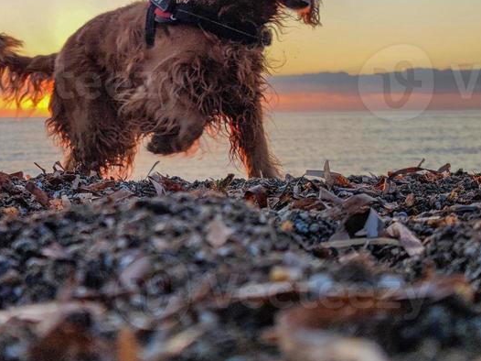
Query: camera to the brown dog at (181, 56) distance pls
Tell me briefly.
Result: It's about 1.73 m away.
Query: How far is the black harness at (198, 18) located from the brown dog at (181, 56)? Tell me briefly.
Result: Straight line: 0.09 m.
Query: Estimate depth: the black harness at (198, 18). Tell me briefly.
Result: 1.73 m, roughly.
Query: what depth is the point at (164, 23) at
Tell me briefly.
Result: I'd say 1.77 m.
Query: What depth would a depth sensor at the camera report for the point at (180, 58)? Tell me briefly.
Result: About 1.72 m.
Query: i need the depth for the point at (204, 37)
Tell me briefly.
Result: Looks like 1.75 m.
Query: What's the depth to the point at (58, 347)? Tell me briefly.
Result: 0.59 m.
